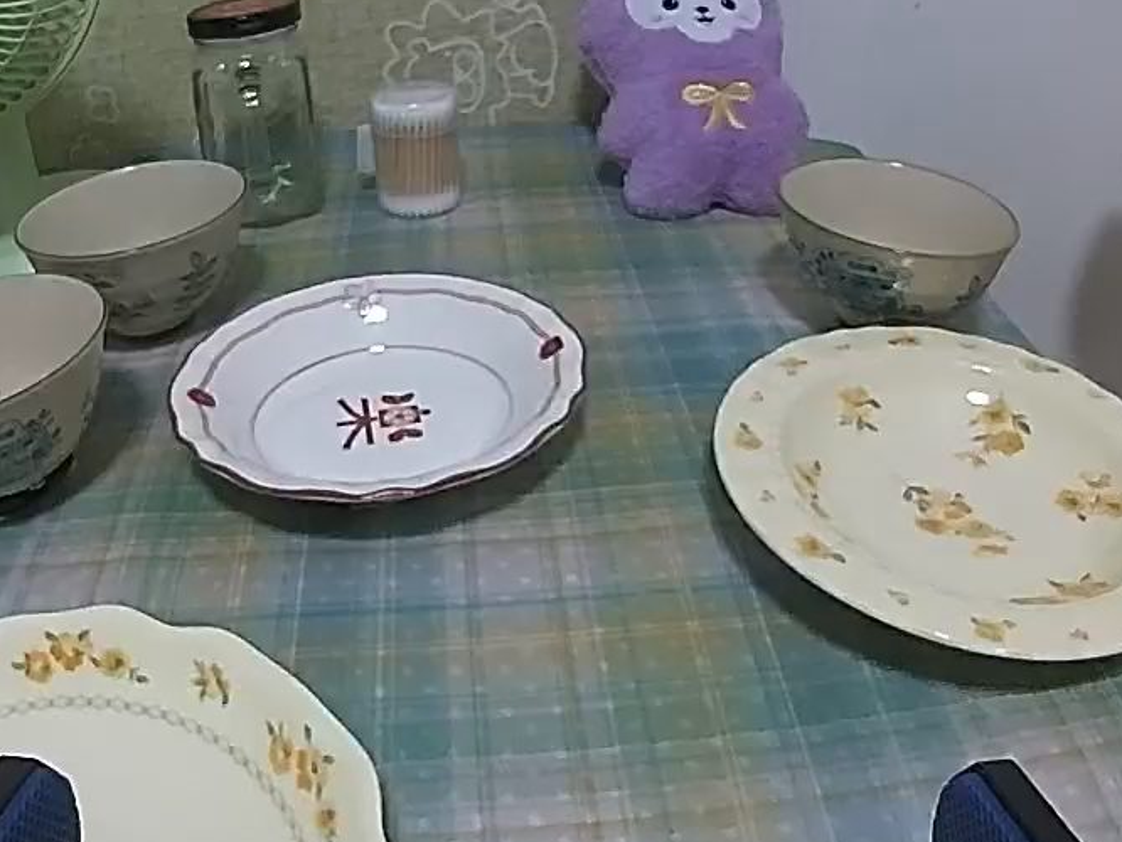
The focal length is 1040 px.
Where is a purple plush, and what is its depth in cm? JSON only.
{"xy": [698, 61], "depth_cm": 59.7}
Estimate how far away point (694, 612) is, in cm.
35.7
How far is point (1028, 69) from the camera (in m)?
0.720
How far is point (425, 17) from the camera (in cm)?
68.9
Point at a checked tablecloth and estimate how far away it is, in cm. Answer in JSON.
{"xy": [681, 836], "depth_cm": 28.5}
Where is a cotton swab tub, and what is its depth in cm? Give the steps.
Location: (415, 154)
Edges: (410, 83), (421, 218)
Size in the image = √((421 − 410)² + (218 − 83)²) = 135 px
Real size ≈ 8.5 cm
Distance = focal length × real size ÷ size in the image = 1040 × 8.5 ÷ 135 = 65.5 cm
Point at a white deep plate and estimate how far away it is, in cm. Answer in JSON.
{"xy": [378, 406], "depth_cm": 45.5}
